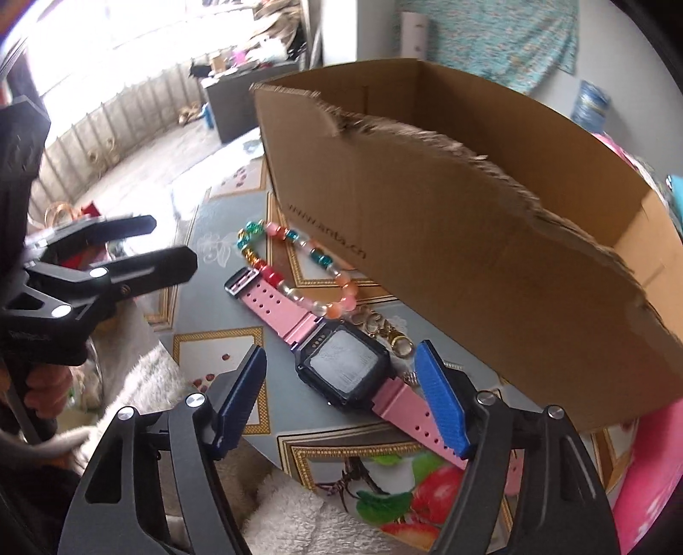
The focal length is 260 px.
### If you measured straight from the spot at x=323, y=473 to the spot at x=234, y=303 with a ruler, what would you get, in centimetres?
Looks like 12.4 centimetres.

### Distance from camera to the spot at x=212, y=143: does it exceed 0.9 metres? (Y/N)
Y

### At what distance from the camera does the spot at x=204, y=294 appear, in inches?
Estimated at 6.9 inches.

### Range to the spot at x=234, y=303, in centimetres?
The camera is 17.3 centimetres from the spot at x=234, y=303.

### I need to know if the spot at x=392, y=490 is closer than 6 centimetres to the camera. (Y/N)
N

